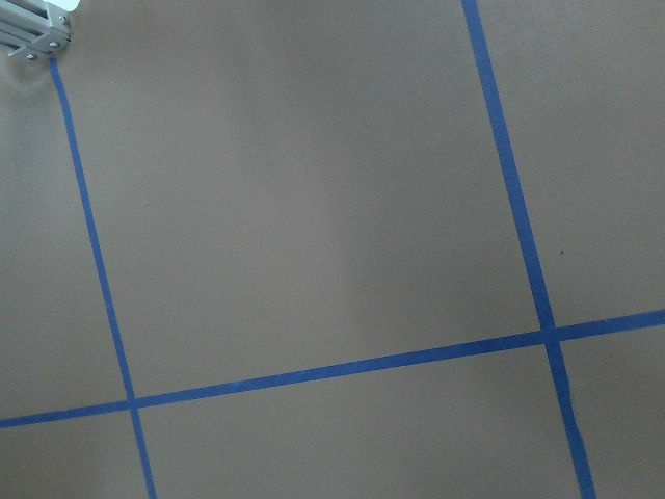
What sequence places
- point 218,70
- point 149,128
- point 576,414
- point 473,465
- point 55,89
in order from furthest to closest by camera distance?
point 55,89
point 149,128
point 218,70
point 473,465
point 576,414

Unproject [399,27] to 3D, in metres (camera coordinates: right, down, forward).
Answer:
(0.052, -0.173, 0.375)

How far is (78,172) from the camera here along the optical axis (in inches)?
19.42

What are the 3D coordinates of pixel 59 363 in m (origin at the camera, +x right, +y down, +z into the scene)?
(-0.293, 0.124, 0.514)

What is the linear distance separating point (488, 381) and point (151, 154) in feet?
1.19

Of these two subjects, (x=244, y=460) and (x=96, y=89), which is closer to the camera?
(x=244, y=460)

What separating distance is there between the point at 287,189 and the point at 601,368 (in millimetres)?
277

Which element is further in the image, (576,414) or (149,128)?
(149,128)

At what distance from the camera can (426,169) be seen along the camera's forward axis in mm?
373

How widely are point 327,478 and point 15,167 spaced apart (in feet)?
1.51

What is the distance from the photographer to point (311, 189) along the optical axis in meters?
0.41

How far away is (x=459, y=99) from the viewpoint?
36.2 centimetres

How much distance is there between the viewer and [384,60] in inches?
14.98

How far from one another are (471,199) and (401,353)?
13.4 centimetres

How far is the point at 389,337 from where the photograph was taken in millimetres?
389

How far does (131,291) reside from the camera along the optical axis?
477 mm

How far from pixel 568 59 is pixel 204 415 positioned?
42.5cm

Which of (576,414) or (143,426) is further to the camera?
(143,426)

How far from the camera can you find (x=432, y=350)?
378 mm

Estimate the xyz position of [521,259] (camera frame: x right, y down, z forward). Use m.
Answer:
(0.138, 0.009, 0.352)

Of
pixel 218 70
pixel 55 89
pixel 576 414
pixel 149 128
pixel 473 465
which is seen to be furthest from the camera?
pixel 55 89

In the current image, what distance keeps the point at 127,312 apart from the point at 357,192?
26.6cm

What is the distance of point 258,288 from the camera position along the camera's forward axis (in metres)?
0.43
